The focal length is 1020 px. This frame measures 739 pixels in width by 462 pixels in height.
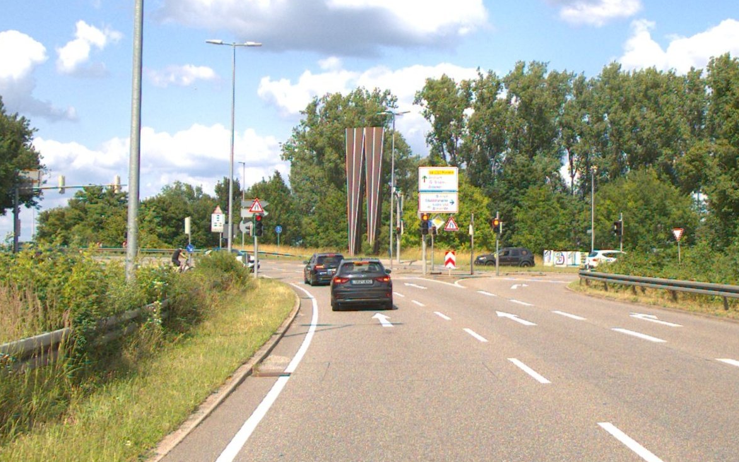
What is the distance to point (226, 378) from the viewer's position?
39.4 feet

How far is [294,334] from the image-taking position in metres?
20.1

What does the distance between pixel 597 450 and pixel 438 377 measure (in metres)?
5.01

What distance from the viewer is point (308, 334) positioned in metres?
20.0

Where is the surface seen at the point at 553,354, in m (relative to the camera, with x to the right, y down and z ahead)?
(2.89, 1.84, 15.82)

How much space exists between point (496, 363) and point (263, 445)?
6.69m

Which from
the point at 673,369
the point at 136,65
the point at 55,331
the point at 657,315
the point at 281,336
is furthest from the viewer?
the point at 657,315

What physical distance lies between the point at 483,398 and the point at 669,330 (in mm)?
11113

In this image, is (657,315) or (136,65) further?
(657,315)

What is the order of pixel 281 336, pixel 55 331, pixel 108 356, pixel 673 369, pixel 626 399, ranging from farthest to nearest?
pixel 281 336 → pixel 673 369 → pixel 108 356 → pixel 626 399 → pixel 55 331

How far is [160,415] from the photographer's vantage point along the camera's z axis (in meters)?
9.08

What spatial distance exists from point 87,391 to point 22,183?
203 feet

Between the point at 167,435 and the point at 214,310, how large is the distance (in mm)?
13793

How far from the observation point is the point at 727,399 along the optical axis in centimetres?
1084

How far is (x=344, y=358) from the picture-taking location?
1552cm

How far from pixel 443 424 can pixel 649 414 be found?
2.07 meters

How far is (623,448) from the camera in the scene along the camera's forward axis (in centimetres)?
802

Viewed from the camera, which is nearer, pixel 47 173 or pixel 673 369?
pixel 673 369

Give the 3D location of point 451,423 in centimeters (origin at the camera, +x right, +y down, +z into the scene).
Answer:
(77, 171, 945)

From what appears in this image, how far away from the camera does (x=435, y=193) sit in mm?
57783

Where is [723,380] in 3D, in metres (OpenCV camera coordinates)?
(4.40, 1.77, 12.46)

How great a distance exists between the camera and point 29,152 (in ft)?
223

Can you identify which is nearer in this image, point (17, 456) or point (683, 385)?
point (17, 456)
